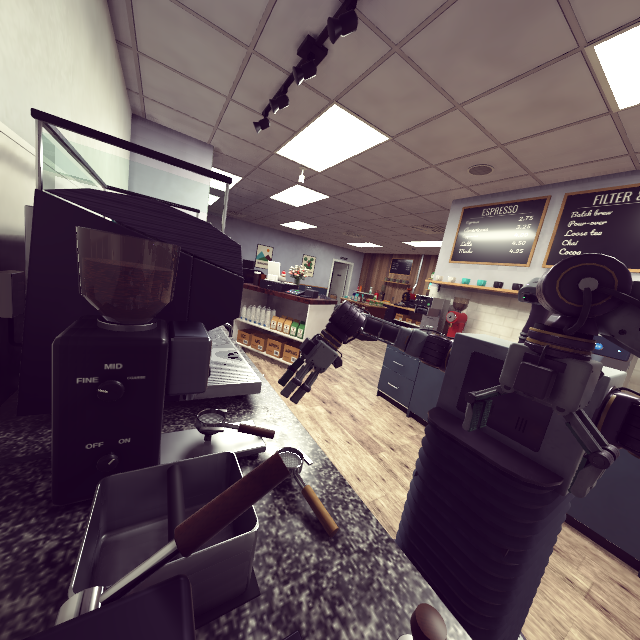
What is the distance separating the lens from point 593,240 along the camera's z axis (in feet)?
7.050

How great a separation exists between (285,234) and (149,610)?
351.52 inches

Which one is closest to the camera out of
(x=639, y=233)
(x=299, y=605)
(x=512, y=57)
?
(x=299, y=605)

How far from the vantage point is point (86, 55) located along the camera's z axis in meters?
1.122

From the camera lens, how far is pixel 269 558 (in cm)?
42.0

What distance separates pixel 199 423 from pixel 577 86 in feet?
7.789

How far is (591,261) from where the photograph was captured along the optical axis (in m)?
0.280

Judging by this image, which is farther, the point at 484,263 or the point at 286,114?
the point at 484,263

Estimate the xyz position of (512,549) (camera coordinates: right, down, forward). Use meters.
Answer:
(0.444, 0.530, 0.590)

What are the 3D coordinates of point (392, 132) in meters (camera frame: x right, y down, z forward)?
(0.588, -1.521, 2.075)

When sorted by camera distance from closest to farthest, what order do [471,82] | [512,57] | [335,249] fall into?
[512,57], [471,82], [335,249]

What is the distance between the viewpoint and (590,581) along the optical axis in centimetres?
140.4

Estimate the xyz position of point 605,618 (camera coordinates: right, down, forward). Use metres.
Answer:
(1.382, 1.445, 1.238)

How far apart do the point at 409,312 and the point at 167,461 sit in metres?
8.424

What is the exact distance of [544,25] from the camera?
111.7cm

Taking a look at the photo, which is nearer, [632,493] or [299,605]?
[299,605]

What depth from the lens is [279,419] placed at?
2.665ft

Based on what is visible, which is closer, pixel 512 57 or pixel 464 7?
pixel 464 7

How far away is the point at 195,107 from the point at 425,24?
1940 mm

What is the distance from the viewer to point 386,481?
186.2 centimetres

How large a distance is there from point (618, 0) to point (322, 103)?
1.486 m

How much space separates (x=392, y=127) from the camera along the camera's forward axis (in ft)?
6.596

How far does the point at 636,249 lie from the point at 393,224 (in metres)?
3.461
